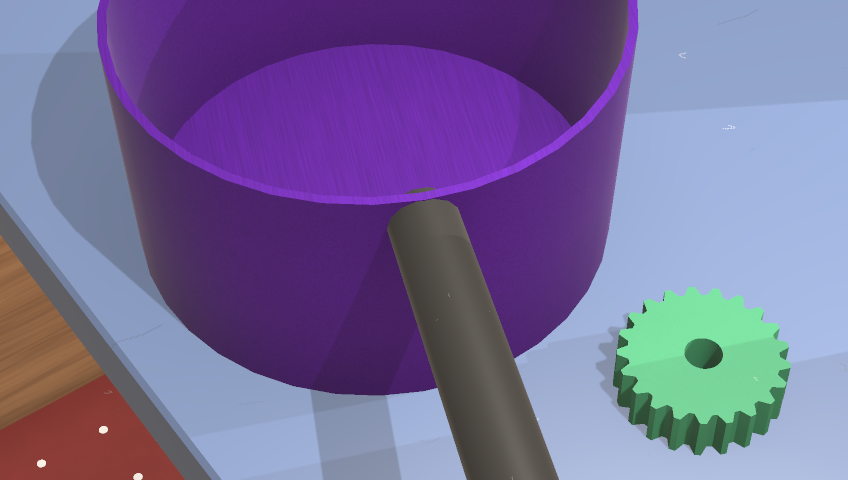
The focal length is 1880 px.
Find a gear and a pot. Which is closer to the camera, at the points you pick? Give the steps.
Gear: at (701, 370), depth ≈ 59.3 cm
Pot: at (376, 137), depth ≈ 67.9 cm
Comparison: 59.3 < 67.9
Closer to the camera: gear
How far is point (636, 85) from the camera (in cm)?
70.2
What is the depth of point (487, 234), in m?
0.56
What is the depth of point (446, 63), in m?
0.70
